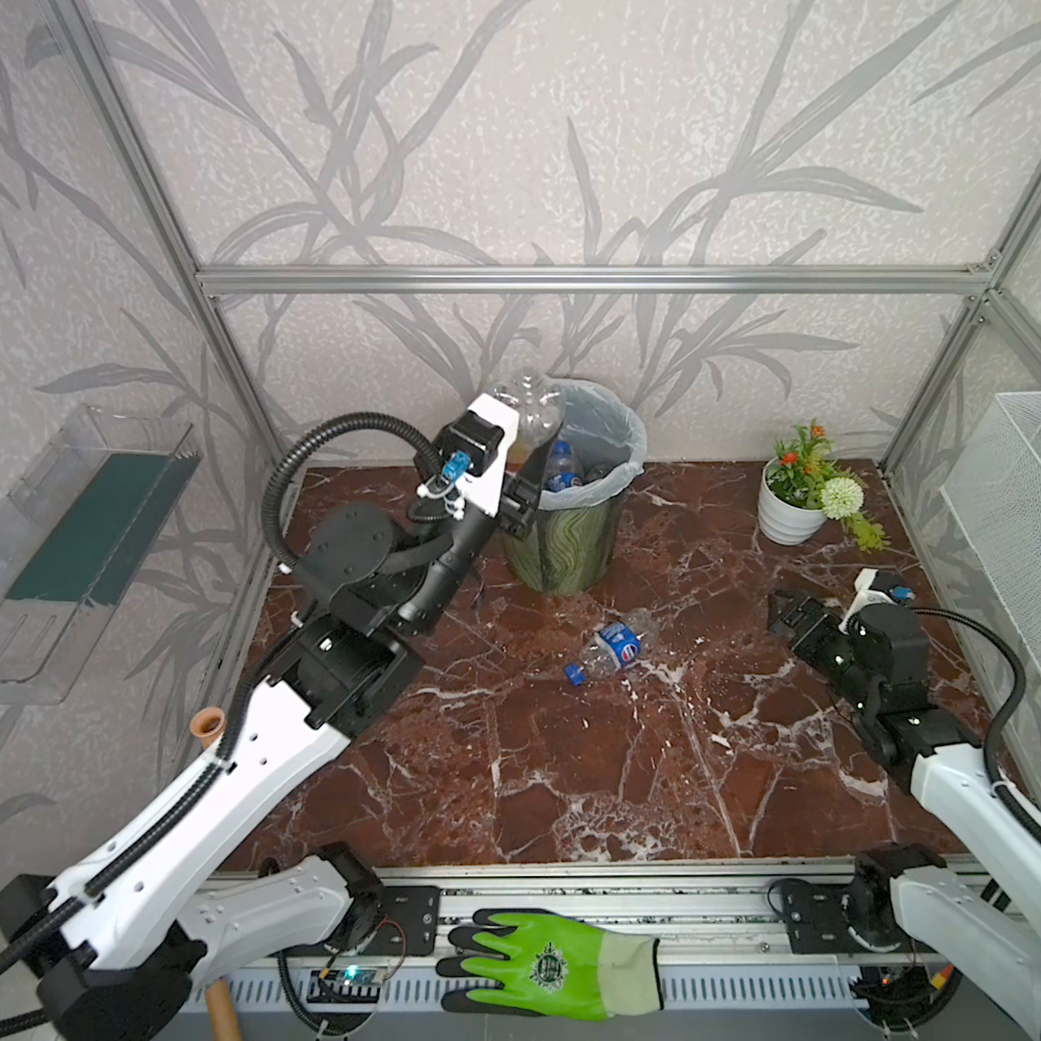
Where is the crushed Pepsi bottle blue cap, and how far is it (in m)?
(618, 644), 0.941 m
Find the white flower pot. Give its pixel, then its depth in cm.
(786, 522), 105.3 cm
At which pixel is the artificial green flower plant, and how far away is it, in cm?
(806, 468), 100.9 cm
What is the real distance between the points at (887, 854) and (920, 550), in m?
0.649
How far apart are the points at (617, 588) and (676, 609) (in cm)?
10.3
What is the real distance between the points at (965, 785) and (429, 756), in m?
0.630
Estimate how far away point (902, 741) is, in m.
0.595
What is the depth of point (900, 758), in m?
0.600
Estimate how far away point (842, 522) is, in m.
0.996
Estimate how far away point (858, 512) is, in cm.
98.8
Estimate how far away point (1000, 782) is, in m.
0.526
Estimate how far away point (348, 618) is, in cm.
41.5
